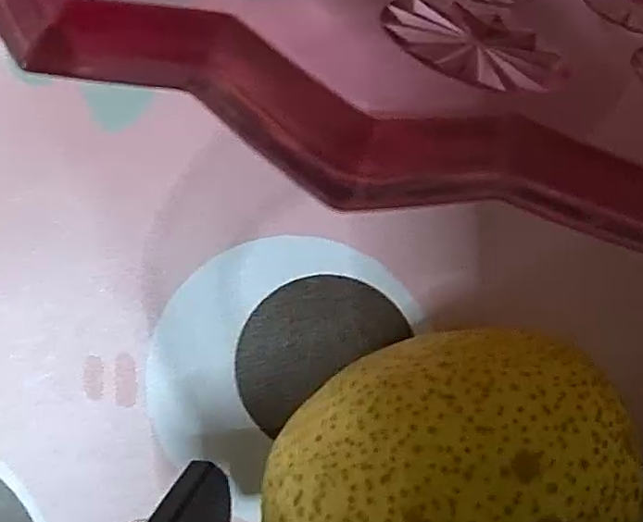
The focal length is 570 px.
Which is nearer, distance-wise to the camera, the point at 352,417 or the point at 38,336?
the point at 352,417

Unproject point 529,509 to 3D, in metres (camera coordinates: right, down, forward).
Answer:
(0.028, 0.034, 0.069)

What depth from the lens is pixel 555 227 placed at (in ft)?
0.403

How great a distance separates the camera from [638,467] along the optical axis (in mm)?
79

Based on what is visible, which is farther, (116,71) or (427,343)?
(427,343)

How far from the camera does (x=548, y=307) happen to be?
12.4 centimetres

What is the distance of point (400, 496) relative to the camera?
72mm

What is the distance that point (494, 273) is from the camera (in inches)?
4.86

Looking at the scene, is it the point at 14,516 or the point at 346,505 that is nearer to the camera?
the point at 346,505

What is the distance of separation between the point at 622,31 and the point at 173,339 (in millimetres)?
112

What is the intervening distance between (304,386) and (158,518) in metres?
0.046

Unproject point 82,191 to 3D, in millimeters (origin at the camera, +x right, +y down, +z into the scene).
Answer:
(-56, -17, 124)

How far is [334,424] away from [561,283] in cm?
6.9

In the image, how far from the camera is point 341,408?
3.44 inches

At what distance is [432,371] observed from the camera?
0.084 metres

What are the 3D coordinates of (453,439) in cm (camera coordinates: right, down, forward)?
(1.8, 2.5, 7.5)

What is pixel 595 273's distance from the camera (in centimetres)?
12.3

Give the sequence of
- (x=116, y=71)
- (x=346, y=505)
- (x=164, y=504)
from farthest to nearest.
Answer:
(x=164, y=504) → (x=346, y=505) → (x=116, y=71)

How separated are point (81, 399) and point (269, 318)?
0.167ft

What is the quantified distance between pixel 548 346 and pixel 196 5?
0.074 metres

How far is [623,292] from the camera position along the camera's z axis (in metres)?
0.123

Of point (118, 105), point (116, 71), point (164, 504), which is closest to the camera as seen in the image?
point (116, 71)

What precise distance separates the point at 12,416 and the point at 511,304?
0.413ft
